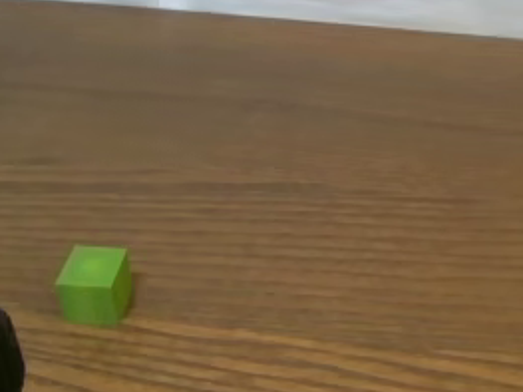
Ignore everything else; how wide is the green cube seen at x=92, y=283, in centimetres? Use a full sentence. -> The physical width of the green cube seen at x=92, y=283 comes out to 3.3 centimetres.
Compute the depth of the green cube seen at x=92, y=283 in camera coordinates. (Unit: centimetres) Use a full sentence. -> The distance between the lens and the green cube seen at x=92, y=283 is 30.5 centimetres.
